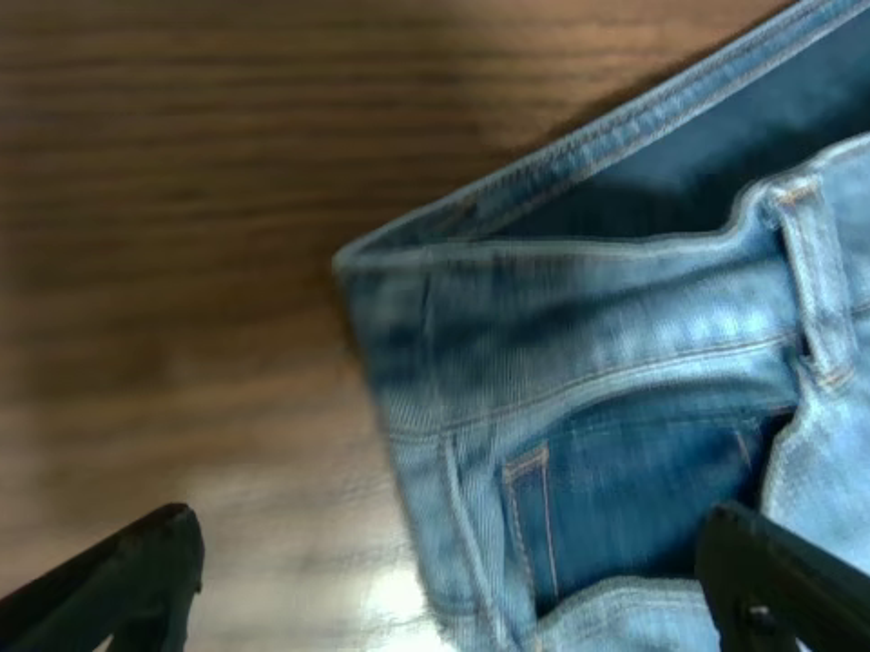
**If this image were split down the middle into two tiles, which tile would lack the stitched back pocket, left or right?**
left

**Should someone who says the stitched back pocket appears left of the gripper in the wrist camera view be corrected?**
yes

